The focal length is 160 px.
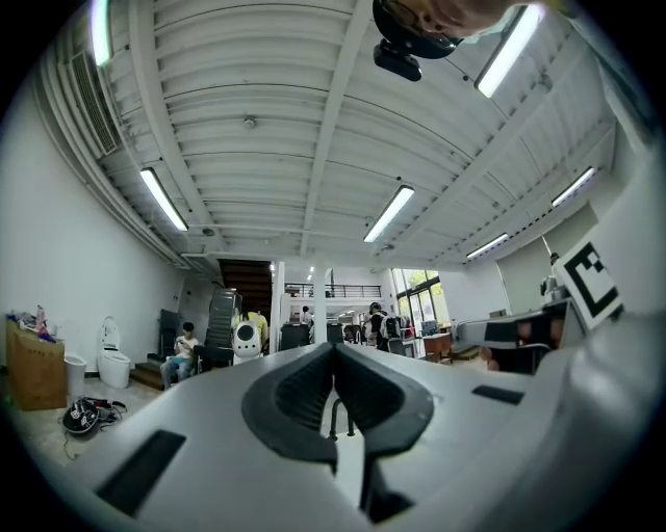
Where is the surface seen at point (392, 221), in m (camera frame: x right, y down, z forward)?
(1.123, -0.799, 2.690)

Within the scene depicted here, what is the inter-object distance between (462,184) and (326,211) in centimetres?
204.5

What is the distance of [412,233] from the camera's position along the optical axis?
2.699 meters

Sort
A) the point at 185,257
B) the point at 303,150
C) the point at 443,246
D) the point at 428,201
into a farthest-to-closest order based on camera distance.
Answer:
the point at 443,246, the point at 185,257, the point at 428,201, the point at 303,150

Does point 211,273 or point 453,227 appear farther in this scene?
point 211,273

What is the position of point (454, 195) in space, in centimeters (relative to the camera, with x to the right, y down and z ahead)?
(176.8, -100.5, 180.6)

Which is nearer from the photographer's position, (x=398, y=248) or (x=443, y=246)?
(x=398, y=248)

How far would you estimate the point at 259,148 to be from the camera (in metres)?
1.374

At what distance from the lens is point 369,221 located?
105.28 inches

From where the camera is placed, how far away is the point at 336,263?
357.2 cm

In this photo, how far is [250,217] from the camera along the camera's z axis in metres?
2.391

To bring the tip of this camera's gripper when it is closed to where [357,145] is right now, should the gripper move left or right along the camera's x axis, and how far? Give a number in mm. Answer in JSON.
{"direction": "right", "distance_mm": 277}

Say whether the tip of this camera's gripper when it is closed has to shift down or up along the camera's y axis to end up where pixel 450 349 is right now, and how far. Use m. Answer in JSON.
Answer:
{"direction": "down", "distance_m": 2.061}

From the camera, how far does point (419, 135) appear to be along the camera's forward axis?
126.6 cm

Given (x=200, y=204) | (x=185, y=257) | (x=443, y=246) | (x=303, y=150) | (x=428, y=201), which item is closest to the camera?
(x=303, y=150)

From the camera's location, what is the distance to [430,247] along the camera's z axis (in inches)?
144.08

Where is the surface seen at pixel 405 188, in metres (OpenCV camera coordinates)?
(0.862, -0.897, 1.617)

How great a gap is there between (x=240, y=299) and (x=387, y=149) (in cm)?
382.2

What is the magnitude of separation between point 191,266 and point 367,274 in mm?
5343

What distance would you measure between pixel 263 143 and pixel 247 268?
287.9 cm

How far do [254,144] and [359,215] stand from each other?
5.961 feet

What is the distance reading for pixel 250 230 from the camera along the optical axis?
8.828ft

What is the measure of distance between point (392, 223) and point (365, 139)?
5.471 feet

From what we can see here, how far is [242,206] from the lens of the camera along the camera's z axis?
2.131 m

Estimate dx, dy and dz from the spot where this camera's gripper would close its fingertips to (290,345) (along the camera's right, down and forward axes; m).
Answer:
(-0.797, 1.524, 2.740)

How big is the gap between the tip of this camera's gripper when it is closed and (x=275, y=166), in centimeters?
205.9
